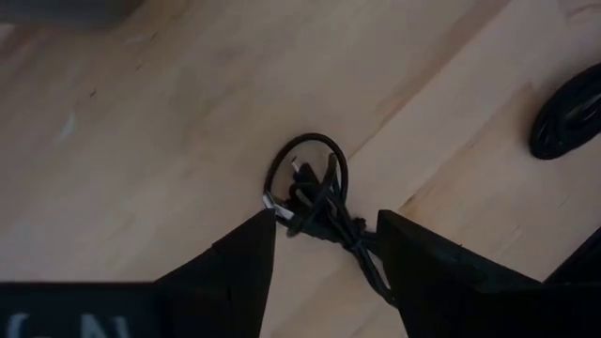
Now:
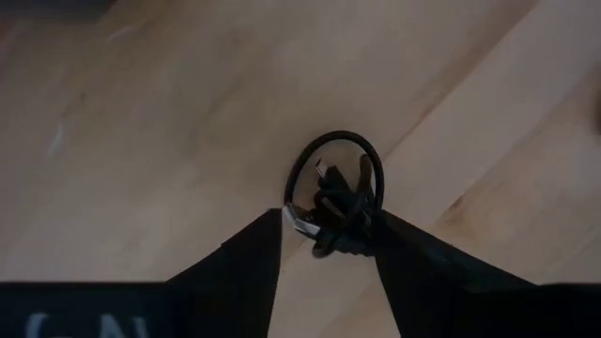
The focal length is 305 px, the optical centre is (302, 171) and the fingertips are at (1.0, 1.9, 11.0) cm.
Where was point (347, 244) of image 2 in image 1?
[315, 229]
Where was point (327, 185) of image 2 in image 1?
[300, 179]
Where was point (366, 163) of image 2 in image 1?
[333, 160]
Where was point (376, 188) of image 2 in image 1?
[341, 182]
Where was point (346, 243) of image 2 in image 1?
[315, 228]
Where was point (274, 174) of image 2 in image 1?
[255, 168]
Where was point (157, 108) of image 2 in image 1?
[158, 107]
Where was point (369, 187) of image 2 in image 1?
[335, 179]
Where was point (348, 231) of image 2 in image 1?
[315, 217]
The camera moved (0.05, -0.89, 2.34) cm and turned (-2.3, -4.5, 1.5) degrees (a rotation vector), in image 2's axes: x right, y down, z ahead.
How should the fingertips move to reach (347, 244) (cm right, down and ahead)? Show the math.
Same point in image 1: (315, 229)
Lens distortion: small
Without the rotation = (315, 229) rotated by (2.3, 4.5, -1.5) degrees = (340, 216)
Parallax in y = 216 - 244 = -28 px
Pixels from centre = 216 - 171 = 45 px
Depth = (focal length * move down - pixels from centre * move ahead) / parallax = (305 * (-0.89) - 45 * 2.34) / (-28) = (-271.45 - 105.3) / (-28) = -376.75 / (-28) = 13.5 cm
Right of the camera = (x - centre x) * depth / focal length = (347 - 302) * 13.5 / 305 = 2.0 cm
Down from the camera = (y - centre y) * depth / focal length = (244 - 171) * 13.5 / 305 = 3.2 cm
From the fingertips = (right, down, depth) - fingertips = (2.0, 3.2, 13.5) - (1.0, 1.9, 11.0) = (1.0, 1.3, 2.5) cm
Between the fingers? no
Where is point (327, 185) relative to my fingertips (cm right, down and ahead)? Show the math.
Same point in image 1: (300, 179)
Lens distortion: small
Without the rotation = (300, 179) rotated by (2.3, 4.5, -1.5) degrees = (324, 166)
Parallax in y = 166 - 185 = -19 px
Pixels from centre = 166 - 171 = -5 px
Depth = (focal length * move down - pixels from centre * move ahead) / parallax = (305 * (-0.89) - (-5) * 2.34) / (-19) = (-271.45 - (-11.7)) / (-19) = -259.75 / (-19) = 13.7 cm
Right of the camera = (x - centre x) * depth / focal length = (327 - 302) * 13.7 / 305 = 1.1 cm
Down from the camera = (y - centre y) * depth / focal length = (185 - 171) * 13.7 / 305 = 0.6 cm
From the fingertips = (right, down, depth) - fingertips = (1.1, 0.6, 13.7) - (1.0, 1.9, 11.0) = (0.1, -1.3, 2.7) cm
Between the fingers? no
